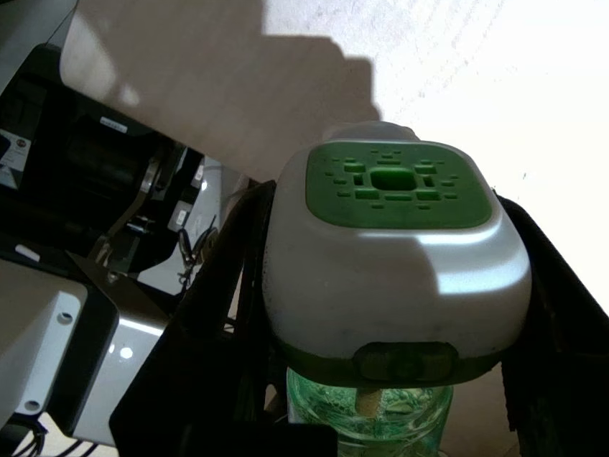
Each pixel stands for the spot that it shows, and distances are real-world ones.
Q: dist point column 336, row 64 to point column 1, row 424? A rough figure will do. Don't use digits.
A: three hundred ninety millimetres
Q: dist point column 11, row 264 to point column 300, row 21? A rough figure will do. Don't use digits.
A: three hundred fourteen millimetres
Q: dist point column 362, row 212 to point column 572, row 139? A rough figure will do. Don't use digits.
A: two hundred sixty-three millimetres
